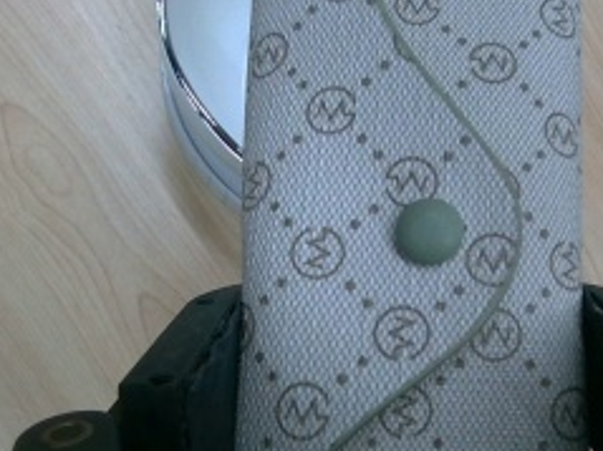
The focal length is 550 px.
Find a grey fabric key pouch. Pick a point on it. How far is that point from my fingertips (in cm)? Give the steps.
Where the fingertips would meet: pixel (408, 318), depth ~ 11.2 cm
Grey fabric key pouch: pixel (412, 369), depth ~ 8.1 cm
Forward = object depth - fingertip depth = 8.1 - 11.2 = -3.1 cm
Right of the fingertips ~ -0.2 cm
Down from the fingertips ~ 0.6 cm
Distance = sqrt(forward**2 + right**2 + down**2) = sqrt((-3.1)**2 + (-0.2)**2 + 0.6**2) = 3.2 cm
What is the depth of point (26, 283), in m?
0.225
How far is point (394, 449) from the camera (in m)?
0.081
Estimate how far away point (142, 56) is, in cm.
24.7
